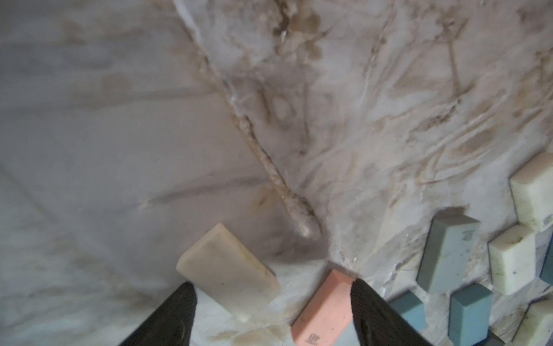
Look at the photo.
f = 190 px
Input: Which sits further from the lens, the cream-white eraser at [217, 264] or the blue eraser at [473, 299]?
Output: blue eraser
